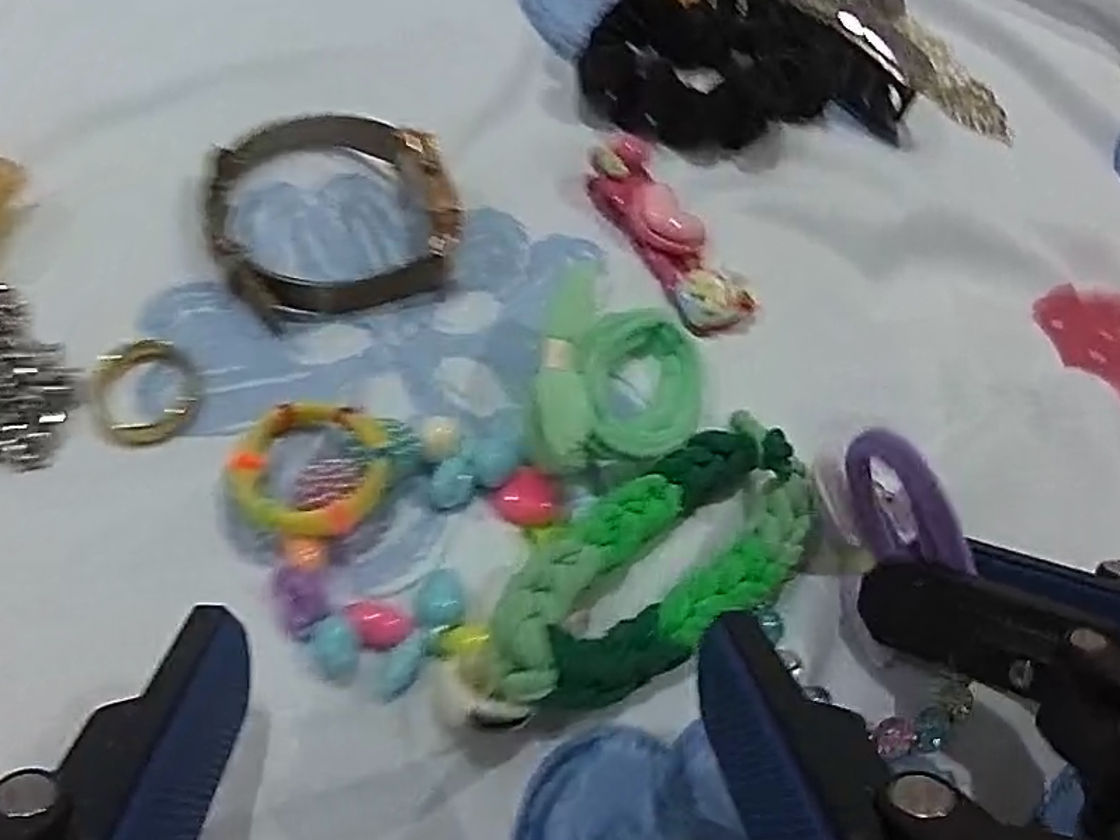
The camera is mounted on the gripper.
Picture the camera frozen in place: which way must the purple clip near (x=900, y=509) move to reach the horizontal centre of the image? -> left
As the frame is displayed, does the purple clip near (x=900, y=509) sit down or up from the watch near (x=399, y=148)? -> down
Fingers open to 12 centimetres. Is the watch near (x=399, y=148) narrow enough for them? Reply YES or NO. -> YES
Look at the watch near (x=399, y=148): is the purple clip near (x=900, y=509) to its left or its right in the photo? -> right
